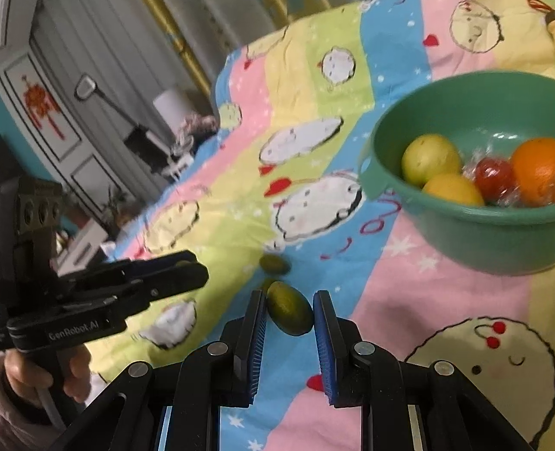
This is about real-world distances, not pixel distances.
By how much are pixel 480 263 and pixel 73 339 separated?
23.7 cm

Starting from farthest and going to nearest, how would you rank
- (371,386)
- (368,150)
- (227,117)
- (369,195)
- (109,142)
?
(109,142) > (227,117) > (368,150) > (369,195) > (371,386)

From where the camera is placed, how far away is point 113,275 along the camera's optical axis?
0.187 m

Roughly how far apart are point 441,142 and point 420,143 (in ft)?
0.063

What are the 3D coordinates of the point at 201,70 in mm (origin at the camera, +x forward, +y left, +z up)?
(1032, 353, 703)

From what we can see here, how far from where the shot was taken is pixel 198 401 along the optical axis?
0.183 ft

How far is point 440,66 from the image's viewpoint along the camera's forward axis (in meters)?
0.314

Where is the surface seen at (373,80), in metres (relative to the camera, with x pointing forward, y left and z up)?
(0.417, -0.174, 0.269)

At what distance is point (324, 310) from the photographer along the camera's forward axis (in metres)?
0.102

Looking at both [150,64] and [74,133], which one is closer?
[150,64]

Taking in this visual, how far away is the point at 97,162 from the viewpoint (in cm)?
205.4

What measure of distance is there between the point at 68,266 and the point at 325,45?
89.39 inches

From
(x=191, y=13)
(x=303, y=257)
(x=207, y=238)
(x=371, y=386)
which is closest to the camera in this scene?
(x=371, y=386)

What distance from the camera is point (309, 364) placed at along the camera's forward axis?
0.161 m

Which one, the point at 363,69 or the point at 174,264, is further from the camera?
the point at 363,69

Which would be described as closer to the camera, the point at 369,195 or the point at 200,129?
the point at 369,195

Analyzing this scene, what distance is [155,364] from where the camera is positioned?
22.7cm

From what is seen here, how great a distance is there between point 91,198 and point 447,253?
2.628 meters

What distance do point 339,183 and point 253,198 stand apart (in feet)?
0.433

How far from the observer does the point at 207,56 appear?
0.935 m

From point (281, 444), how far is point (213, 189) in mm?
425

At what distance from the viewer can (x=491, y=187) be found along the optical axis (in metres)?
0.140

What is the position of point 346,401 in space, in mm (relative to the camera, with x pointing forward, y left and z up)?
(66, -20, -53)
